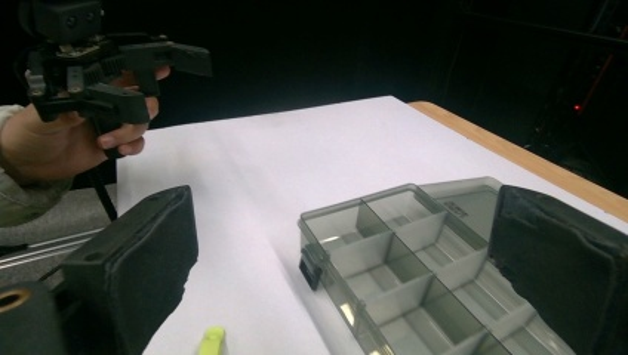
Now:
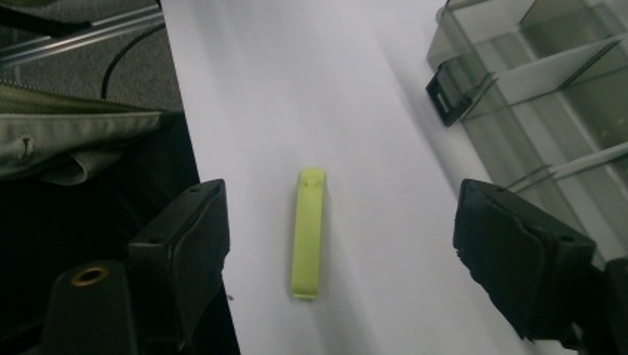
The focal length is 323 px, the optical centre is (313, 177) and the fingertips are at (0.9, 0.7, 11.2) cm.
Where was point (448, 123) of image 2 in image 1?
[313, 287]
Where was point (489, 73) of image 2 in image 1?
[325, 251]
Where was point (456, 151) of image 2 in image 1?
[324, 310]
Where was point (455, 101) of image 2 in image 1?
[312, 270]
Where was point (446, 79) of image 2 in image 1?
[305, 257]
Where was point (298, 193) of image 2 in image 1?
[200, 345]
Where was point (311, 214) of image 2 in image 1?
out of view
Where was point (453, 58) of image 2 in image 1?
[307, 245]
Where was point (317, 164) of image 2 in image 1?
[219, 325]
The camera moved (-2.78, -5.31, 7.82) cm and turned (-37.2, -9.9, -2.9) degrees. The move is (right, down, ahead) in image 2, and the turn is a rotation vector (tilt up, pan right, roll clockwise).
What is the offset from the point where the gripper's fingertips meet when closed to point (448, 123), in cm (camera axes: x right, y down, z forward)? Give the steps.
In image 1: (313, 287)
Lens distortion: small
With the camera's turn undone = (313, 287) rotated by (37.2, 9.9, 2.9) degrees = (371, 71)
Shift in x = 371 - 448 = -77 px
Pixels from centre = 371 - 313 = 58 px
Depth = (focal length · move right - pixels from centre · move ahead) / shift = (323 · (-2.78) - 58 · 7.82) / (-77) = (-897.94 - 453.56) / (-77) = -1351.5 / (-77) = 17.6 cm
Right of the camera = (x - centre x) · depth / focal length = (448 - 313) · 17.6 / 323 = 7.4 cm
Down from the camera = (y - centre y) · depth / focal length = (123 - 177) · 17.6 / 323 = -2.9 cm
From the fingertips = (right, down, depth) - fingertips = (7.4, -2.9, 17.6) - (0.9, 0.7, 11.2) = (6.5, -3.6, 6.4) cm
Is that point where the fingertips would close? no
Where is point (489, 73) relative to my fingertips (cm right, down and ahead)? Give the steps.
In image 1: (325, 251)
Lens distortion: small
With the camera's turn undone = (325, 251) rotated by (37.2, 9.9, 2.9) degrees = (388, 32)
Shift in x = 388 - 489 = -101 px
Pixels from centre = 388 - 313 = 75 px
Depth = (focal length · move right - pixels from centre · move ahead) / shift = (323 · (-2.78) - 75 · 7.82) / (-101) = (-897.94 - 586.5) / (-101) = -1484.44 / (-101) = 14.7 cm
Right of the camera = (x - centre x) · depth / focal length = (489 - 313) · 14.7 / 323 = 8.0 cm
Down from the camera = (y - centre y) · depth / focal length = (73 - 177) · 14.7 / 323 = -4.7 cm
From the fingertips = (right, down, depth) - fingertips = (8.0, -4.7, 14.7) - (0.9, 0.7, 11.2) = (7.1, -5.4, 3.5) cm
Is that point where the fingertips would close? no
